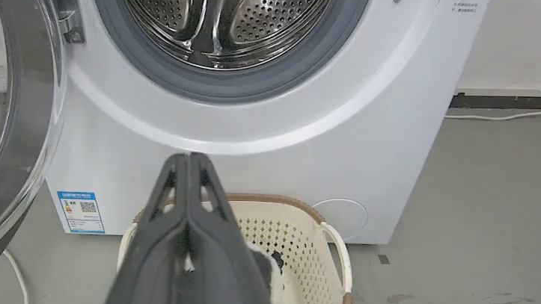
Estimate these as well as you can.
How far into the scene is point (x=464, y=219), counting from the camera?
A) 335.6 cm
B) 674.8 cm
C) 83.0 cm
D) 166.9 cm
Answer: C) 83.0 cm
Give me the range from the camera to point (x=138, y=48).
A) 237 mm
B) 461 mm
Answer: B) 461 mm
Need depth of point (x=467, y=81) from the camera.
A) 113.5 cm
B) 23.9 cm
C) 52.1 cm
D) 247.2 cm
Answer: A) 113.5 cm
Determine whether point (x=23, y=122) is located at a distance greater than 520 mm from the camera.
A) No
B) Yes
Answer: A) No
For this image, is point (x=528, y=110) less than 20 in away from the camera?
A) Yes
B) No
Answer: B) No
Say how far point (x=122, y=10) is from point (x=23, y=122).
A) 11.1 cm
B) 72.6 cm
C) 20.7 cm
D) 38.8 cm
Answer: C) 20.7 cm
